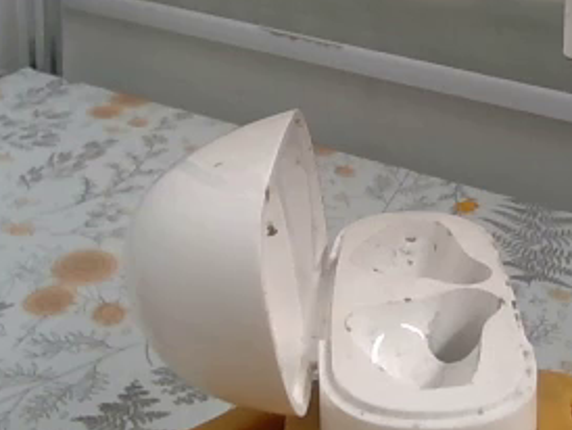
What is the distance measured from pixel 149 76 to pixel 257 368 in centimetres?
89.6

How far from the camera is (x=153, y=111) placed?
0.803m

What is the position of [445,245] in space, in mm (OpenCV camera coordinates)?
(18, 3, 93)

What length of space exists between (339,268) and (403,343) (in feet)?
0.043

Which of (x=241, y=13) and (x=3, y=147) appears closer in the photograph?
(x=3, y=147)

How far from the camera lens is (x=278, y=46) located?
0.858 meters

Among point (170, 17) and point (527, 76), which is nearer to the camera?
point (527, 76)

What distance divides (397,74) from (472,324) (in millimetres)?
752

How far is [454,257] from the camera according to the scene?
9.1cm

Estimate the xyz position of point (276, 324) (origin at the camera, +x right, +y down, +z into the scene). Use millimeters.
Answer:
(-1, 10, 76)

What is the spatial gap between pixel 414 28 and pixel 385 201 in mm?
214

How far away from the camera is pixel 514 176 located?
0.808m

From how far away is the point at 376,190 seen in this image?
68.7cm

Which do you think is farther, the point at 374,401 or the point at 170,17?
the point at 170,17

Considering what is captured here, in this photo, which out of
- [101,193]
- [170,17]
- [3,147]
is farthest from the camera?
[170,17]

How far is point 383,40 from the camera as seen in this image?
31.91 inches

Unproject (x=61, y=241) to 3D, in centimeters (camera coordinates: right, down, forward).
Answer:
(-15.1, 1.6, 59.6)

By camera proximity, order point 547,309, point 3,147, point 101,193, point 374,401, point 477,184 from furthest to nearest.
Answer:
1. point 477,184
2. point 3,147
3. point 101,193
4. point 547,309
5. point 374,401

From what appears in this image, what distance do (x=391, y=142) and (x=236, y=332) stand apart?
0.786 metres

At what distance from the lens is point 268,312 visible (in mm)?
74

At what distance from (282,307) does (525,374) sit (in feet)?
0.075

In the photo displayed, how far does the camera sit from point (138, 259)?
0.262ft

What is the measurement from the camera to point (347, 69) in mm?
836
